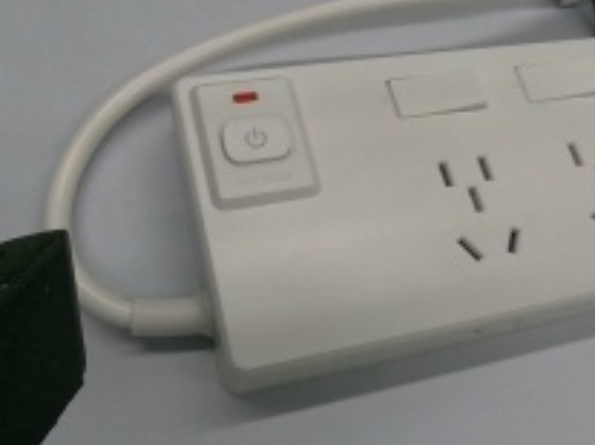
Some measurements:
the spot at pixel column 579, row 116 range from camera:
19 cm.
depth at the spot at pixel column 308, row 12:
20 cm.
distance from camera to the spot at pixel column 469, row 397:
18 cm.
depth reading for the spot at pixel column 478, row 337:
18 cm.
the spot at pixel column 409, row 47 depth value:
23 cm.
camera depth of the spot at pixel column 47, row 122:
20 cm.
